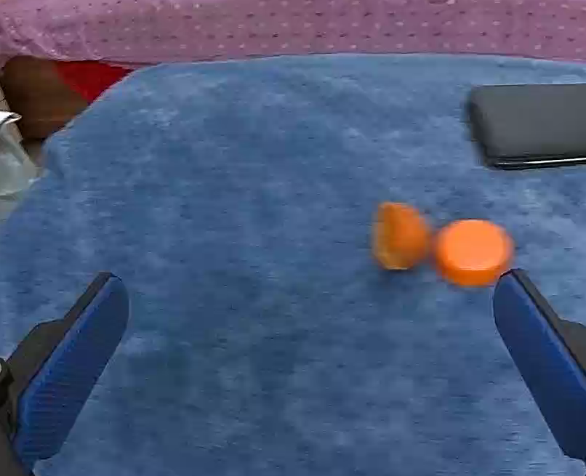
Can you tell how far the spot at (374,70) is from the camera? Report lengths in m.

~0.37m

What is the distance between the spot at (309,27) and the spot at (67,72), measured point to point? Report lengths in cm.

~70cm

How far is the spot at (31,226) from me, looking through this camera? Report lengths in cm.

~28cm

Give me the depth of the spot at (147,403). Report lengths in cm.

~19cm

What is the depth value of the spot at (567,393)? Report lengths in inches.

~3in

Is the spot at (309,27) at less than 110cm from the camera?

Yes

